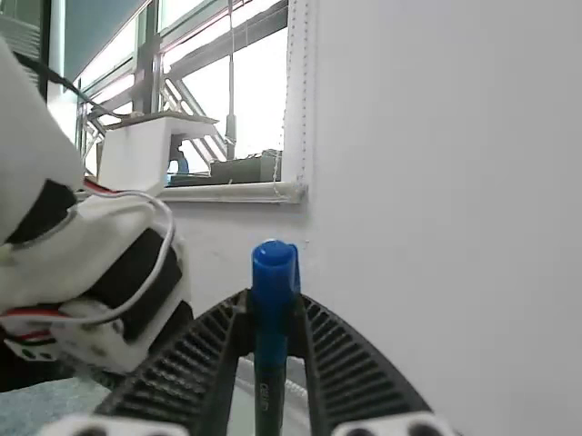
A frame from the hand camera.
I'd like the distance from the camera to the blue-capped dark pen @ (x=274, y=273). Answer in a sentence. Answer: The distance from the camera to the blue-capped dark pen @ (x=274, y=273) is 0.120 m.
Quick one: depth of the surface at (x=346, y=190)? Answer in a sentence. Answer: The surface at (x=346, y=190) appears at a camera distance of 0.542 m.
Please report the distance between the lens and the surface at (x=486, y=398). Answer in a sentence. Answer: Relative to the camera, the surface at (x=486, y=398) sits at a depth of 0.407 m.
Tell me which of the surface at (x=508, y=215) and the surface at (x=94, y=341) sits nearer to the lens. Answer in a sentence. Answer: Of the surface at (x=508, y=215) and the surface at (x=94, y=341), the one in front from the camera's view is the surface at (x=94, y=341).
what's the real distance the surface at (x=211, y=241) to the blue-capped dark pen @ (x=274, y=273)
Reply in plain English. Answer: Straight-line distance, the surface at (x=211, y=241) to the blue-capped dark pen @ (x=274, y=273): 0.667 m.
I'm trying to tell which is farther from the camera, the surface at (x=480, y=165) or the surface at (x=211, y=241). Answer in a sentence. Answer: In terms of distance to the camera, between the surface at (x=480, y=165) and the surface at (x=211, y=241) the larger belongs to the surface at (x=211, y=241).
